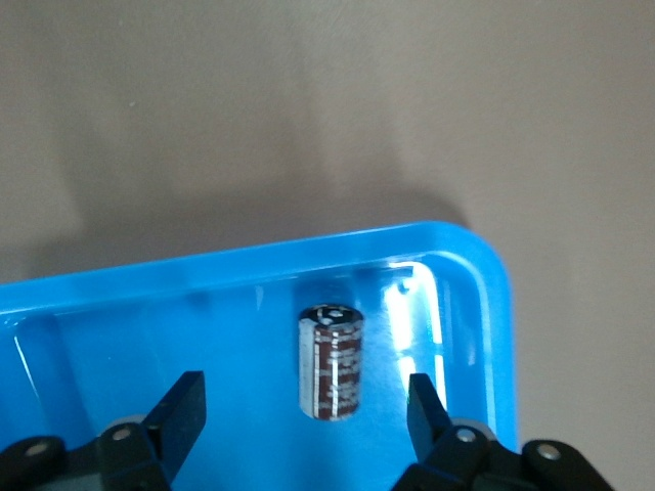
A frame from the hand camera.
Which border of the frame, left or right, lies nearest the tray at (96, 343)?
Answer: left
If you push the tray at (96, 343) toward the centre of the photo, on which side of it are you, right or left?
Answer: left
